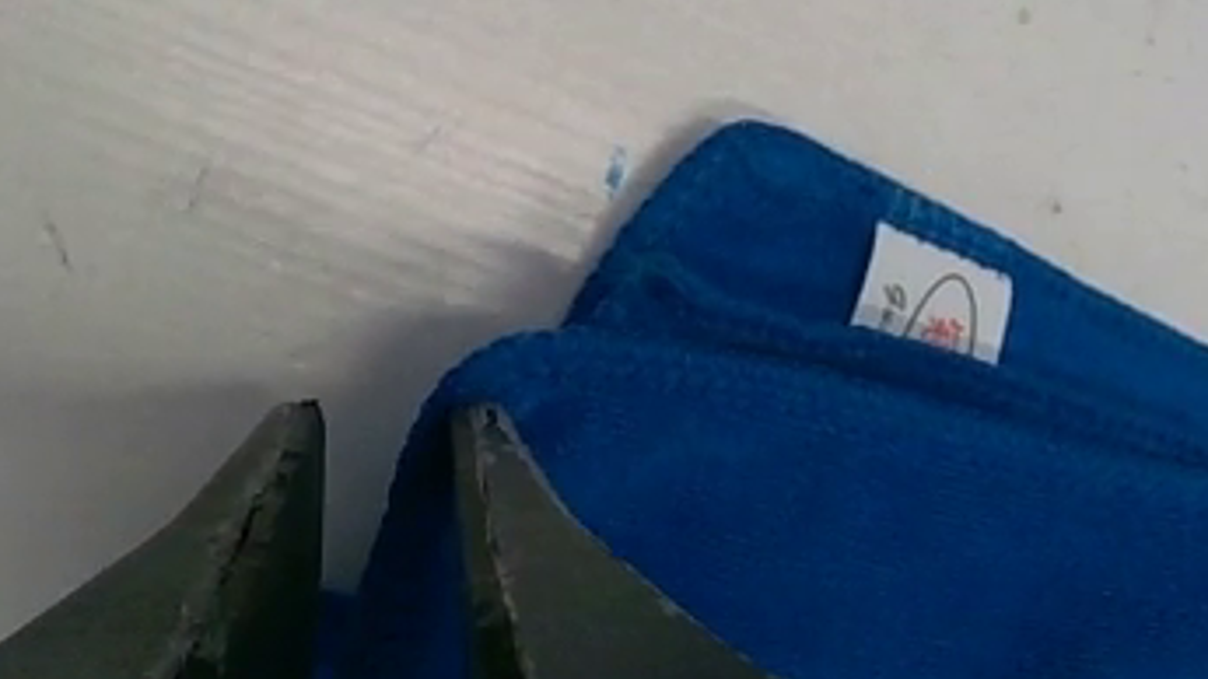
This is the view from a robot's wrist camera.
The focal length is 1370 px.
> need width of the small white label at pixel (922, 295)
1.2 cm
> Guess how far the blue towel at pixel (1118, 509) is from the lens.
19.1 cm
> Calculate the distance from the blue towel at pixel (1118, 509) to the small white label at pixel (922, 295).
4.5 cm
